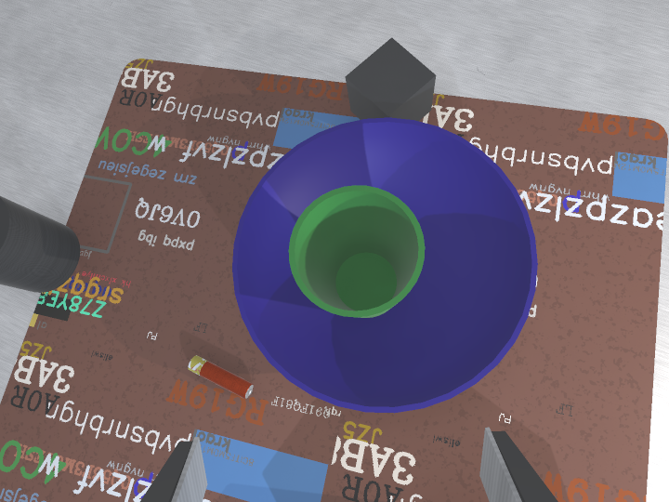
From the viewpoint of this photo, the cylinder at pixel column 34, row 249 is 30.3 centimeters away.
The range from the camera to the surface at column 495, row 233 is 28.5 centimeters.
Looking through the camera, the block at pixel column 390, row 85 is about 30.2 centimeters away.
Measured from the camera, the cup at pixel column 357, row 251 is 30.6 centimeters away.
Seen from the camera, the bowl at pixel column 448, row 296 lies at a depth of 29.9 centimeters.
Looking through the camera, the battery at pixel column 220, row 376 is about 29.9 centimeters away.
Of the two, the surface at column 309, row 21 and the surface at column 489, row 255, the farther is the surface at column 309, row 21.
